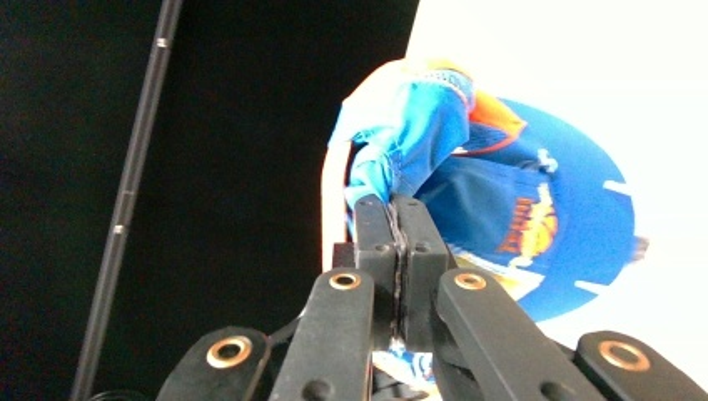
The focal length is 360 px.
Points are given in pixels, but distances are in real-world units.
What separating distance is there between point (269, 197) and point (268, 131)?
20.8 cm

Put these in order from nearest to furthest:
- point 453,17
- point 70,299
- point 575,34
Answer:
1. point 575,34
2. point 453,17
3. point 70,299

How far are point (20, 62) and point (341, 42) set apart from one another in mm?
829

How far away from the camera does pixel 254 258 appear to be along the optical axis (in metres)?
1.159

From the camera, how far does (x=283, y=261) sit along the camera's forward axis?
1199mm

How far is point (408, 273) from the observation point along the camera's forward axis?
84 millimetres

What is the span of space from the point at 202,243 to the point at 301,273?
0.334 meters

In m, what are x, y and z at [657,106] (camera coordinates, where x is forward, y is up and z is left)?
(0.269, 0.070, -0.227)

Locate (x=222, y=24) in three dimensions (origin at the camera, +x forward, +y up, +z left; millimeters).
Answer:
(1024, 499, 370)

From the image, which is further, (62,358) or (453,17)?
(62,358)

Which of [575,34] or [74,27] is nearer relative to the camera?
[575,34]

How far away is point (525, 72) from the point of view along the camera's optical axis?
15.23 inches

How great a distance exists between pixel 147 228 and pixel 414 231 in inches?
43.46

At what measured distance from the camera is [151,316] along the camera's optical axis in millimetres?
1057

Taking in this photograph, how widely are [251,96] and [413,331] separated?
1.098 m

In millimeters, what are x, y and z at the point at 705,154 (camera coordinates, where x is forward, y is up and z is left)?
(239, 30, -233)

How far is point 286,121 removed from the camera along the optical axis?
1131 millimetres

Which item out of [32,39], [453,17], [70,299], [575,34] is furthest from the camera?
[70,299]

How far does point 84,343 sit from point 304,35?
3.528 ft

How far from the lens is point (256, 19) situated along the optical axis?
105.6 cm

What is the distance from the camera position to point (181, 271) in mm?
1073

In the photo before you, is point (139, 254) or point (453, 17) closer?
point (453, 17)

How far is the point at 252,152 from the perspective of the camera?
43.58 inches
